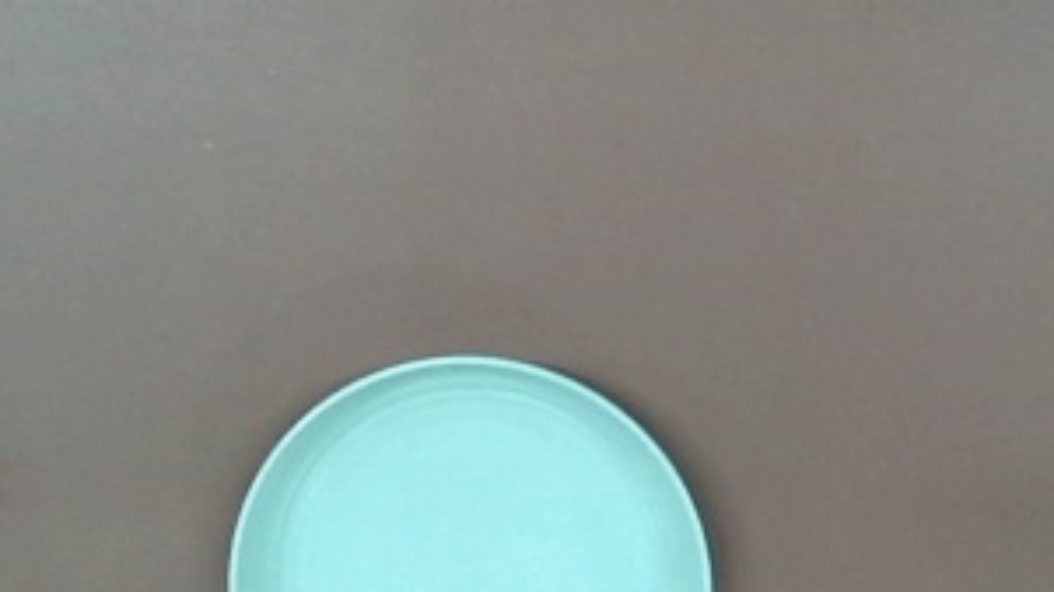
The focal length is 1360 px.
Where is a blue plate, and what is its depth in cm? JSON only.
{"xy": [467, 551], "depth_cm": 57.4}
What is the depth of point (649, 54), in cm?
54.5
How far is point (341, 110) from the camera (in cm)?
55.1
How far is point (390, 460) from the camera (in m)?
0.57
